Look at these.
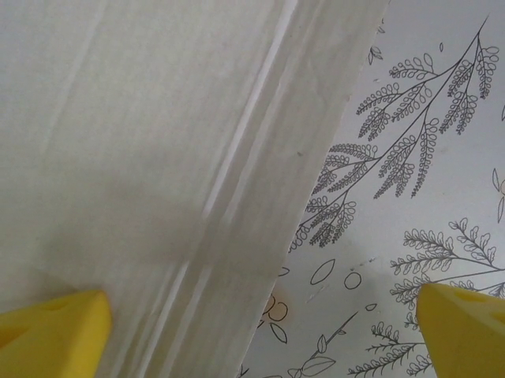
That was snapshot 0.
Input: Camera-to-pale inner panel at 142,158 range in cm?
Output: About 9.7 cm
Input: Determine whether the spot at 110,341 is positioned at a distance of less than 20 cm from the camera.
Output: Yes
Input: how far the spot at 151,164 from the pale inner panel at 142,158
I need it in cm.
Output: About 0.4 cm
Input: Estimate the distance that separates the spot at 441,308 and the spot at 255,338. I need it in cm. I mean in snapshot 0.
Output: About 5.7 cm
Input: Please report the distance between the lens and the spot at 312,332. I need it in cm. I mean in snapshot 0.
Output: About 10.5 cm
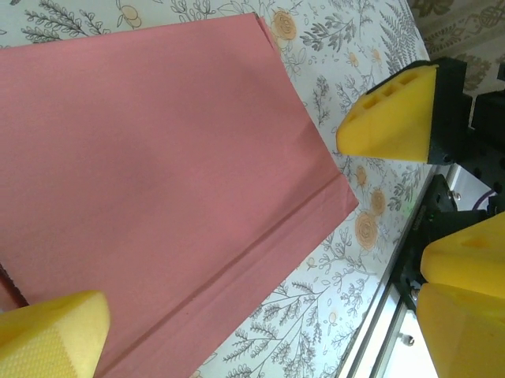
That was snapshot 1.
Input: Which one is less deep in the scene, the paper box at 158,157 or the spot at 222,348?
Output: The paper box at 158,157
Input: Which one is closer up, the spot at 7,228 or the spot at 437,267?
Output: The spot at 437,267
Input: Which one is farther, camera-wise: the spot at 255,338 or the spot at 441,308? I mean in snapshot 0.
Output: The spot at 255,338
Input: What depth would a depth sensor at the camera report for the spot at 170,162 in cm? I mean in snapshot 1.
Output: About 16.6 cm
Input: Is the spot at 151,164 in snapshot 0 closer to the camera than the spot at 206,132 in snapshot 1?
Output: Yes
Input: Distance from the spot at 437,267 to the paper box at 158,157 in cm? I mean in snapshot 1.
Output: About 13.4 cm
